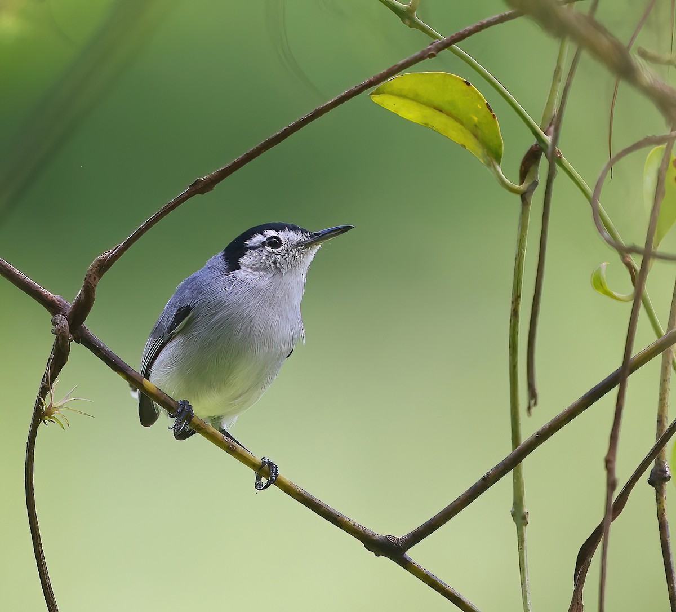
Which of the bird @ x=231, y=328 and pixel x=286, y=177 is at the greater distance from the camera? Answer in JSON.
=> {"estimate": "pixel x=286, y=177"}
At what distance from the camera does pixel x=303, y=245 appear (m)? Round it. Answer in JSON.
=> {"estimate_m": 0.24}
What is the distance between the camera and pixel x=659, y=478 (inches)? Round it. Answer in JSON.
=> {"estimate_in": 6}
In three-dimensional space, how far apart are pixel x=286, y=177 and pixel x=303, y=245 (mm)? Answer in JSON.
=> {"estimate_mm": 76}
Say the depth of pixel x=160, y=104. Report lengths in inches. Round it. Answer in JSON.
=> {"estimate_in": 12}
